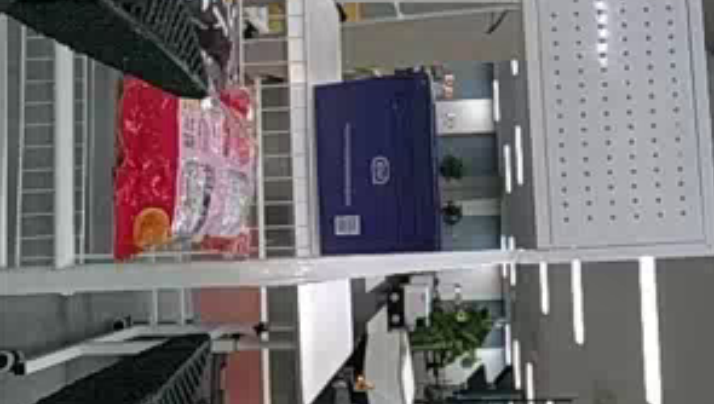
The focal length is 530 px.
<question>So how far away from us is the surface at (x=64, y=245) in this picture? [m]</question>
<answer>About 0.389 m</answer>
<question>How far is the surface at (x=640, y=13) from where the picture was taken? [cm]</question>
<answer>About 56.5 cm</answer>
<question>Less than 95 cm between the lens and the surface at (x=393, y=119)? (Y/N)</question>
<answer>N</answer>
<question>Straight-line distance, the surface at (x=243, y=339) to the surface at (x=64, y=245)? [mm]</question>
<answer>About 1214 mm</answer>
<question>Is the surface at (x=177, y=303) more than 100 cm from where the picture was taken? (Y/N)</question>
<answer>Y</answer>
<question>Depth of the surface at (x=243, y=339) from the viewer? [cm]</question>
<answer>About 154.0 cm</answer>
